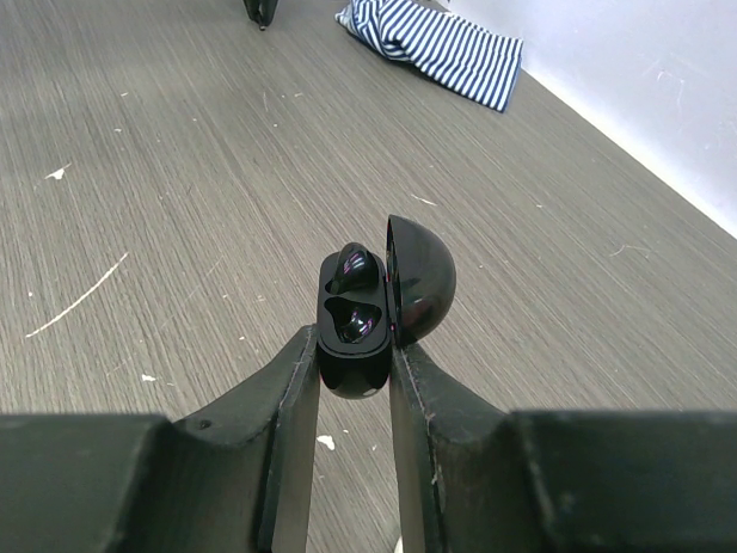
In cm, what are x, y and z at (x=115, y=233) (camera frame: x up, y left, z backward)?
(3.0, 17.4, -31.9)

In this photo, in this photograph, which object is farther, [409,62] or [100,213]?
[409,62]

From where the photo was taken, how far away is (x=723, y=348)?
38.9 cm

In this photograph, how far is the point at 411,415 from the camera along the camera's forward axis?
0.08 metres

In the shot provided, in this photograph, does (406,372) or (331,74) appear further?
(331,74)

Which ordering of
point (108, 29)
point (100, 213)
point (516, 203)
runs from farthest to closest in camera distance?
1. point (108, 29)
2. point (516, 203)
3. point (100, 213)

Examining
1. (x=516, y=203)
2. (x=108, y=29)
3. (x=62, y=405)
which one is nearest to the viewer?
(x=62, y=405)

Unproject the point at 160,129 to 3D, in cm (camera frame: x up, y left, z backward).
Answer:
(12.7, 17.9, -40.2)

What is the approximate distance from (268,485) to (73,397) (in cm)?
22.7

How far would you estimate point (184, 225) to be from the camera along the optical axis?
13.33 inches

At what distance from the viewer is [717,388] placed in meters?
0.36

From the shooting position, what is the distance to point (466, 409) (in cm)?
8.2

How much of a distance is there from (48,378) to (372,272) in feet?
0.69

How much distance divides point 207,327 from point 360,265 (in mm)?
182

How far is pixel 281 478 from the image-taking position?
76 millimetres

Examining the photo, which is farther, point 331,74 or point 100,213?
point 331,74

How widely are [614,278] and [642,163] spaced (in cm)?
24.5

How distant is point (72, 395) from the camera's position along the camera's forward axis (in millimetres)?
243

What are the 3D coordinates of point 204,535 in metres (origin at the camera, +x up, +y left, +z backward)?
(-0.029, 0.018, -0.051)

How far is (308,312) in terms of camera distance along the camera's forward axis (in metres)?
0.31

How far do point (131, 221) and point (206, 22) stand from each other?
1.127 feet

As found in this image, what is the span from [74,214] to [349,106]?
0.29 meters

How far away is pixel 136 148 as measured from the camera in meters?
0.38
